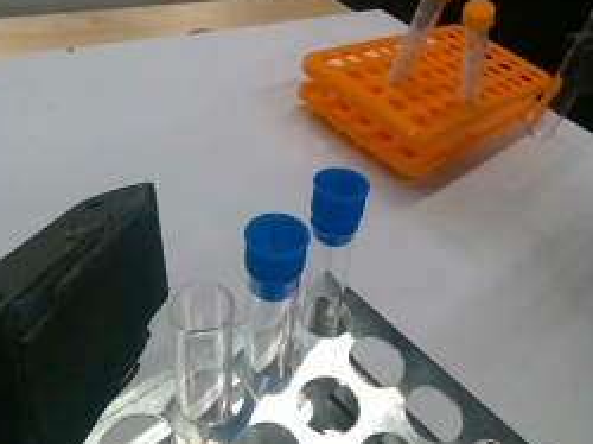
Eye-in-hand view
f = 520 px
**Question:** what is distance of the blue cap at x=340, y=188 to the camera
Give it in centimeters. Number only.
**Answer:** 15.1

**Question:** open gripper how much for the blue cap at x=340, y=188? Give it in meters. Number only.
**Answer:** 0.015

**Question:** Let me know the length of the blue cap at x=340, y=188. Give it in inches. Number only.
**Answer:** 0.8

